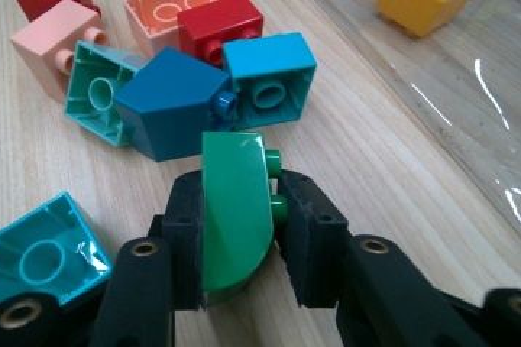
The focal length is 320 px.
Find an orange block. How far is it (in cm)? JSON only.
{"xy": [44, 42], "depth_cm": 12.3}
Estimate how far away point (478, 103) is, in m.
0.143
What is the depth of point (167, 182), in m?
0.127
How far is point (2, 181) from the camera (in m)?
0.129
